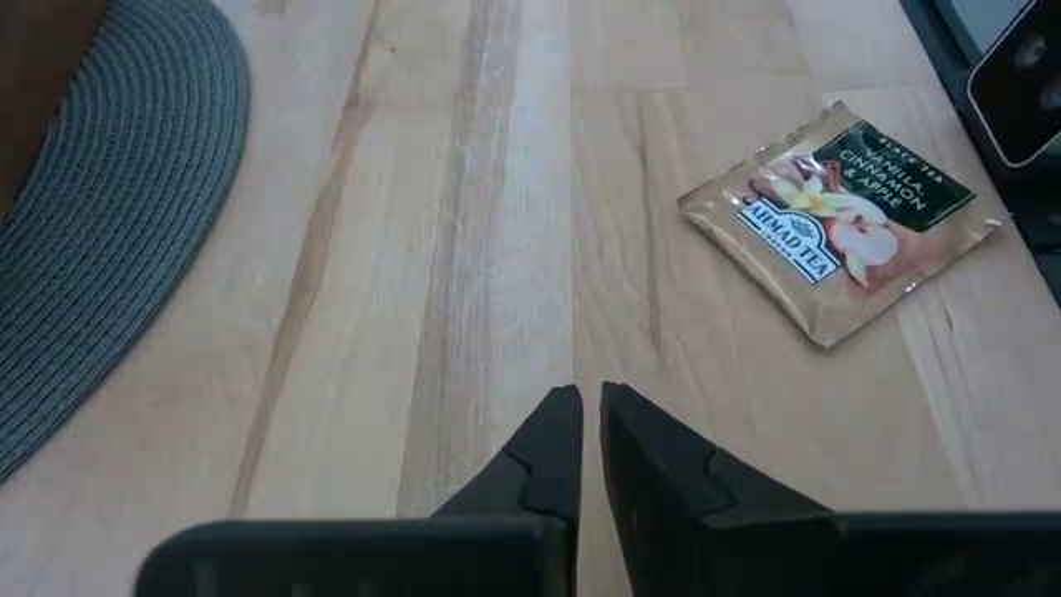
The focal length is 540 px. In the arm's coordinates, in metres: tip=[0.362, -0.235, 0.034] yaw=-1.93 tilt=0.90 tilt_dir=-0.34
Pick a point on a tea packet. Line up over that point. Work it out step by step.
Tea packet: at (838, 216)
Going straight down, the gripper lands at: (578, 449)
Gap right in the image ≈ 0.082 m
Gap up in the image ≈ 0.067 m
Image right, in the arm's axes = (cos(yaw), sin(yaw)) = (cos(-1.93), sin(-1.93)) = (-0.352, -0.936)
Image up, in the arm's axes = (-sin(yaw), cos(yaw)) = (0.936, -0.352)
Move = gap right * image right + gap up * image up = 0.082 * (-0.352, -0.936) + 0.067 * (0.936, -0.352) = (0.034, -0.100) m
New position = tip + move = (0.362, -0.235) + (0.034, -0.100) = (0.396, -0.335) m
Distance to move = sqrt(0.034^2 + (-0.100)^2) = 0.106 m
Already lined up (within 0.02 m)? 0.106 >= 0.02, so no
